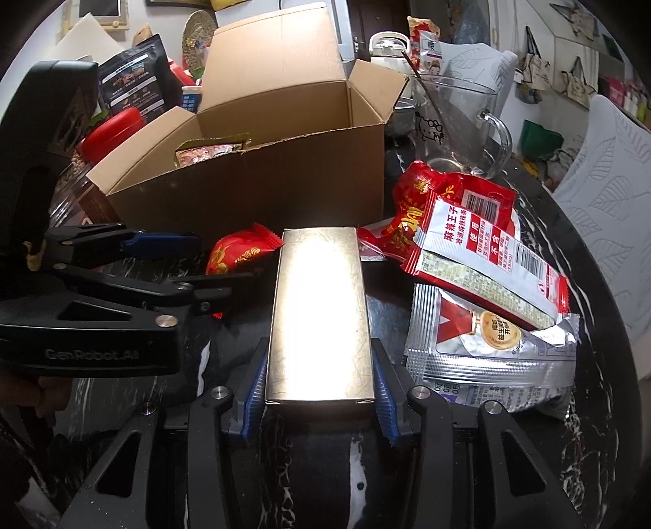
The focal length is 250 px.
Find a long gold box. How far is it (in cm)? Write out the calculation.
Pixel: (322, 301)
Opposite edges: (271, 325), (368, 322)
Span in pixels = sqrt((368 - 271)^2 + (325 - 322)^2) = 97 px
Physical span ≈ 4.3 cm
Depth = focal length * physical span / span in pixels = 250 * 4.3 / 97 = 11.1 cm
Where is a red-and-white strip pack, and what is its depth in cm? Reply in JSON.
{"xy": [488, 260], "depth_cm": 12.0}
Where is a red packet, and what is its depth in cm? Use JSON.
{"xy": [239, 256], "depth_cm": 14.3}
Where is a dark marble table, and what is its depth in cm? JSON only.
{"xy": [317, 455], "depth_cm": 10.4}
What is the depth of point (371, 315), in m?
0.151
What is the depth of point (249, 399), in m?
0.076
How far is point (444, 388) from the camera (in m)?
0.090
